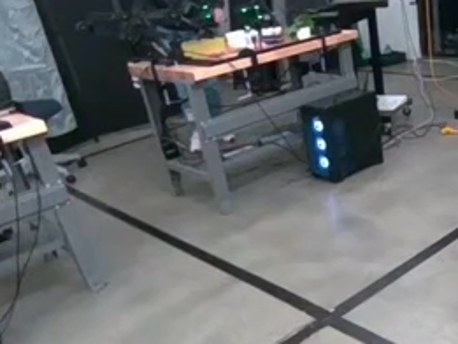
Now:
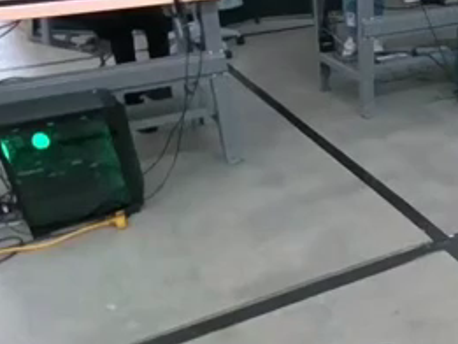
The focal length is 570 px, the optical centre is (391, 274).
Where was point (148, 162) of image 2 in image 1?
[0, 310]
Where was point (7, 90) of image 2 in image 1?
out of view
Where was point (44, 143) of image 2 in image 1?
out of view
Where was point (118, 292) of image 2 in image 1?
out of view
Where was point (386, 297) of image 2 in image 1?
out of view
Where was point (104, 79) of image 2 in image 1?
out of view
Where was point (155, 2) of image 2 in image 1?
out of view
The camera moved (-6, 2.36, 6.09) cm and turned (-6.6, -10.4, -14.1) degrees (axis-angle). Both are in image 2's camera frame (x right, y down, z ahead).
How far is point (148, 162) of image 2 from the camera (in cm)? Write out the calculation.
Same point in image 1: (0, 310)
Lens distortion: too large to triangulate
Depth by eye ≈ 309.0 cm
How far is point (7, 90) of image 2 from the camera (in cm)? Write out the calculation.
Same point in image 1: out of view, so can't triangulate
Depth by eye ≈ 233.6 cm
